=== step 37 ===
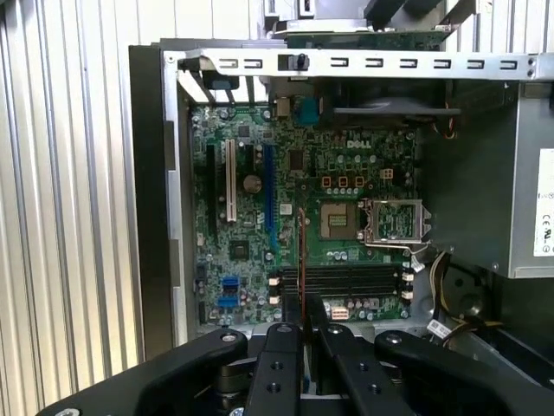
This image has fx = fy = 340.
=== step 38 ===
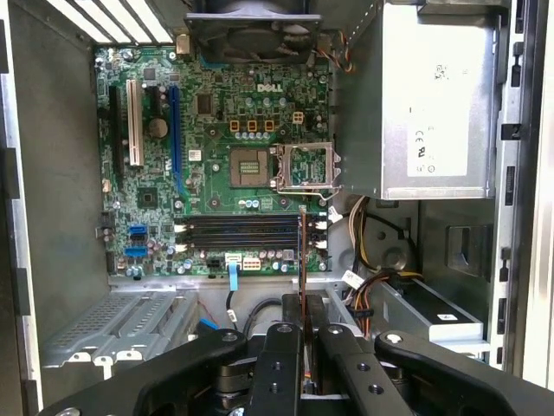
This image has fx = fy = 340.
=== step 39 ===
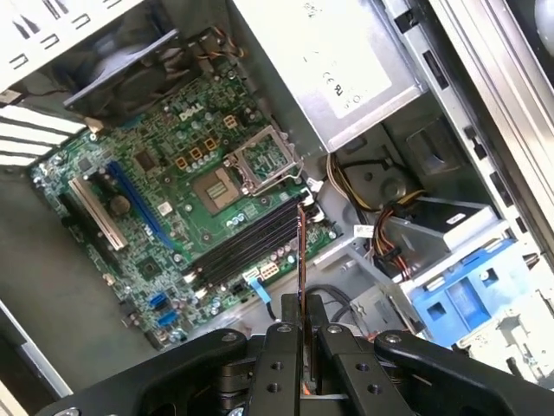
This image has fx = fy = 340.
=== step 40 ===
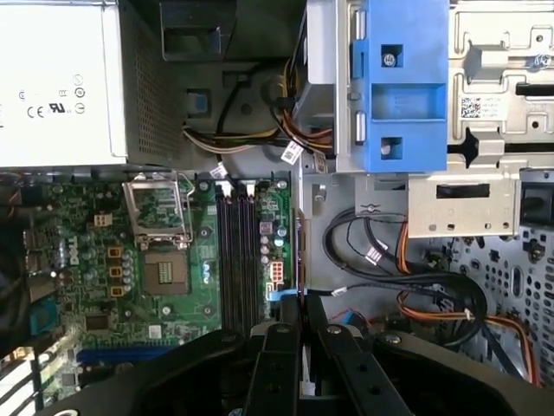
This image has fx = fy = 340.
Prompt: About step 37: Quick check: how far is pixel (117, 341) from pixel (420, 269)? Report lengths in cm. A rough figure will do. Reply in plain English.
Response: The Euclidean distance from pixel (117, 341) to pixel (420, 269) measures 36 cm.

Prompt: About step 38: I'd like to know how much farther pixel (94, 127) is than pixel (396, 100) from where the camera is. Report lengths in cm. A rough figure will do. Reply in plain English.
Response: With pixel (396, 100) set to zero depth, pixel (94, 127) sits at 13 cm.

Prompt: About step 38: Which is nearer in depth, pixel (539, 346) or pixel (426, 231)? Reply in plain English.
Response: Comparing how far pixel (539, 346) and pixel (426, 231) are from the camera, the nearer is pixel (539, 346).

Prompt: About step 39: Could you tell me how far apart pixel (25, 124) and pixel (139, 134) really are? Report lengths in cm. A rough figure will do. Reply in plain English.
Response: The actual distance between pixel (25, 124) and pixel (139, 134) is close to 10 cm.

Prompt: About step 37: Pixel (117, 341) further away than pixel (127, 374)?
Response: Yes.

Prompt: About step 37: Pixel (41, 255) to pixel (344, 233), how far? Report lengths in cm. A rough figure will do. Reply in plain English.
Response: The direct distance between pixel (41, 255) and pixel (344, 233) works out to 35 cm.

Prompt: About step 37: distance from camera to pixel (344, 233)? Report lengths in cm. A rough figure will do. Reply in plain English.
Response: Seen from the camera, pixel (344, 233) lies at a depth of 38 cm.

